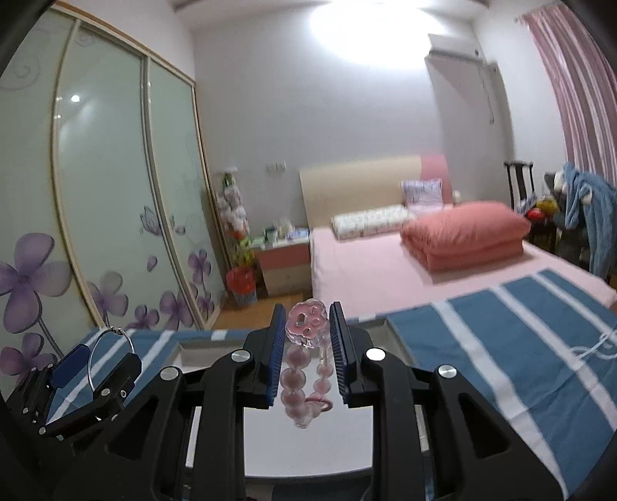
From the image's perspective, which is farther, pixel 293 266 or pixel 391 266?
pixel 293 266

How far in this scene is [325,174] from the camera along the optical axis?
207.0 cm

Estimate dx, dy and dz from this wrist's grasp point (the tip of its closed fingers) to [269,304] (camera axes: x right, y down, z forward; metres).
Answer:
(-0.336, 0.422, 1.850)

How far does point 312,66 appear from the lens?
71.52 inches

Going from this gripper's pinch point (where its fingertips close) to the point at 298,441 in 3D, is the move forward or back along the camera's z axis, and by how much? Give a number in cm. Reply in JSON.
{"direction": "forward", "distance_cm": 4.5}

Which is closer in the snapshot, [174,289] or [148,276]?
[148,276]

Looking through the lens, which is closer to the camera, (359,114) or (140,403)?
(140,403)

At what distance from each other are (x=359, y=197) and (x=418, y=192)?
546 mm

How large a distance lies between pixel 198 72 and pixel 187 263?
6.666 feet

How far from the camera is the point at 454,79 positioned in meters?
1.75

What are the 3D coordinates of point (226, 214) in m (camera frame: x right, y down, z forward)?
(-0.734, -0.319, 2.039)

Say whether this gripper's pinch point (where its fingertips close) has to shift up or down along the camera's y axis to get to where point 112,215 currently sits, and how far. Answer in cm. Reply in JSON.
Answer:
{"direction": "up", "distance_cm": 22.0}

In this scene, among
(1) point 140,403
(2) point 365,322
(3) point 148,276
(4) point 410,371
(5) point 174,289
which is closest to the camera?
(1) point 140,403

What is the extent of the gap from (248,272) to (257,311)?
1.170ft

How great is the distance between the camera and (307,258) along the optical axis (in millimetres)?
1970

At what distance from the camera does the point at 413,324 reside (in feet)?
1.05

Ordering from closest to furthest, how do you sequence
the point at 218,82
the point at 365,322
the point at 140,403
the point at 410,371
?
the point at 140,403, the point at 410,371, the point at 365,322, the point at 218,82

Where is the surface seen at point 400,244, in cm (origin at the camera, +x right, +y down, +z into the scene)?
(60.5, -3.6, 148.8)

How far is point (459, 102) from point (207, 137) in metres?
2.71

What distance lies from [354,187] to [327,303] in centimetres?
136.7

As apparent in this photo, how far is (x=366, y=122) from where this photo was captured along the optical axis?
6.480 ft

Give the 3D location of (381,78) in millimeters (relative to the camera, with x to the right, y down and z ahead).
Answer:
(717, -1704, 1828)

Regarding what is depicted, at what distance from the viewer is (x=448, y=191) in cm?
200.7

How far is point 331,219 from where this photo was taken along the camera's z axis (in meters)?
2.14

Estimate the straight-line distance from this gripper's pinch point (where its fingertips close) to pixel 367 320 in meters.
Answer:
0.21

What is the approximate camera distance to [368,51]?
1.74 meters

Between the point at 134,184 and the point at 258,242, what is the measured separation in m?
1.20
